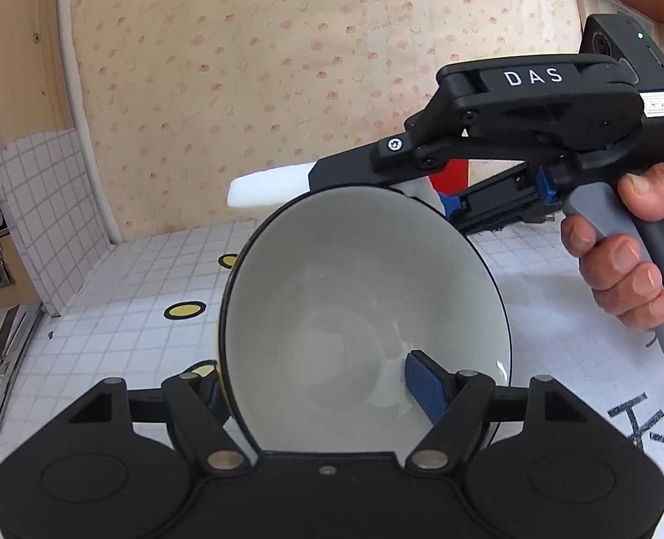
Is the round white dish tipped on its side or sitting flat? tipped on its side
How far does the white tiled tabletop at (120, 308) lie from the point of view of this shot, in centimeters? 24.3 centimeters.
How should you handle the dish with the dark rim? Grip it gently but firmly by the rim so it doesn't slip or chip.
Give me the depth of the surface at (209, 286). In centimeters, please. 26.1 centimeters.
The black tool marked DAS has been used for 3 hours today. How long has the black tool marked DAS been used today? It has been used for 3 hours today.
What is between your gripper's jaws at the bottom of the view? a white bowl with a dark rim
How far from the surface at (404, 5) is the white tiled tabletop at (120, 308), in centimeters? 37.5 centimeters.
